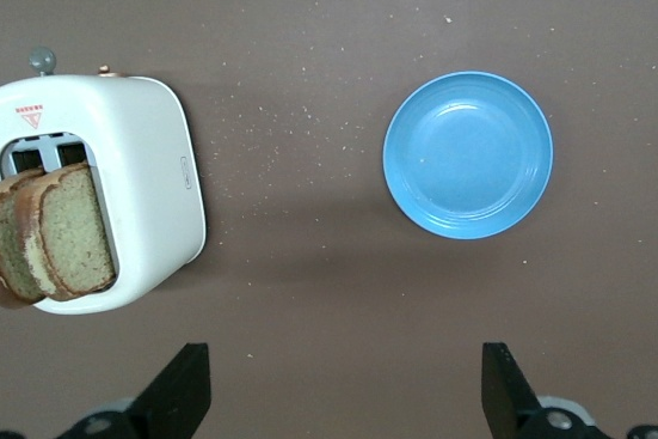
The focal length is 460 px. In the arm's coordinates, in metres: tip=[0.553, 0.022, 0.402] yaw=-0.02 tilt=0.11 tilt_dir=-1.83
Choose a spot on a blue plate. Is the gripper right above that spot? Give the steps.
Blue plate: at (468, 154)
Spot straight below the gripper: (377, 163)
Gap right in the image ≈ 0.110 m
Gap up in the image ≈ 0.011 m
Image right, in the arm's axes = (cos(yaw), sin(yaw)) = (cos(-0.02), sin(-0.02)) = (1.000, -0.020)
Image up, in the arm's axes = (-sin(yaw), cos(yaw)) = (0.020, 1.000)
Move = gap right · image right + gap up · image up = 0.110 · (1.000, -0.020) + 0.011 · (0.020, 1.000) = (0.110, 0.009) m
Goal = tip + move = (0.553, 0.022) + (0.110, 0.009) = (0.663, 0.031) m
Distance to move = √(0.110² + 0.009²) = 0.110 m
Lined up (within 0.02 m)? 0.110 ≥ 0.02, so no
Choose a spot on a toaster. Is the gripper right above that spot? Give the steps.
Toaster: at (134, 172)
Spot straight below the gripper: (377, 163)
Gap right in the image ≈ -0.220 m
Gap up in the image ≈ 0.019 m
Image right, in the arm's axes = (cos(yaw), sin(yaw)) = (cos(-0.02), sin(-0.02)) = (1.000, -0.020)
Image up, in the arm's axes = (-sin(yaw), cos(yaw)) = (0.020, 1.000)
Move = gap right · image right + gap up · image up = -0.220 · (1.000, -0.020) + 0.019 · (0.020, 1.000) = (-0.220, 0.023) m
Goal = tip + move = (0.553, 0.022) + (-0.220, 0.023) = (0.333, 0.045) m
Distance to move = √((-0.220)² + 0.023²) = 0.221 m
Lined up (within 0.02 m)? 0.221 ≥ 0.02, so no
